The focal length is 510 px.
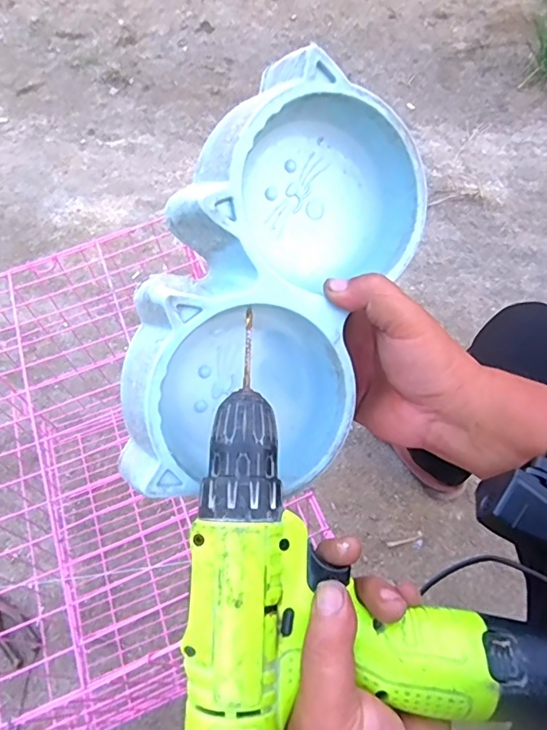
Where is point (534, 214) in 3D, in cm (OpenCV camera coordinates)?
(61.8, -35.7, 121.0)

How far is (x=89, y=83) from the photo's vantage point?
64.12 inches

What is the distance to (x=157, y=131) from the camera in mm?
1467

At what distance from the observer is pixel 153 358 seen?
0.938ft

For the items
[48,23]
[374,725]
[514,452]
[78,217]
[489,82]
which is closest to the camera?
[374,725]

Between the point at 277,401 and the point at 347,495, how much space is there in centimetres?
61.1

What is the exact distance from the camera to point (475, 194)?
127.5 cm

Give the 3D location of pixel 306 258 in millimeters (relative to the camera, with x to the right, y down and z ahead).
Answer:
(22, -70, 336)

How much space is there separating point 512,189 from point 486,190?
58mm

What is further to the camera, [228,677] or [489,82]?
[489,82]

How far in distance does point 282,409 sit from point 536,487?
15.8 centimetres

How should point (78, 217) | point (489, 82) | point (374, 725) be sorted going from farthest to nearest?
1. point (489, 82)
2. point (78, 217)
3. point (374, 725)

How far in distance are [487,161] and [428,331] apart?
1258 millimetres

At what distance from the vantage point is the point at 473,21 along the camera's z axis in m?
1.66

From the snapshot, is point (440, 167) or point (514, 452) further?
point (440, 167)

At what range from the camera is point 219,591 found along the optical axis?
255 mm

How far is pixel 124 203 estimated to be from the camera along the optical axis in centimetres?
130.8

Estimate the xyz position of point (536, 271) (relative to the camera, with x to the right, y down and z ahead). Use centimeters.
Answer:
(57.4, -20.4, 111.8)

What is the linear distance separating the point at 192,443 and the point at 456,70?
1.72 meters

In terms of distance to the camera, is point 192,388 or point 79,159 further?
point 79,159

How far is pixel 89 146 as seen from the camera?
4.751ft

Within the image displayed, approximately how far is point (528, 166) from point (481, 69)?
48.6 centimetres

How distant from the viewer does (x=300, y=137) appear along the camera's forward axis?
0.32 meters
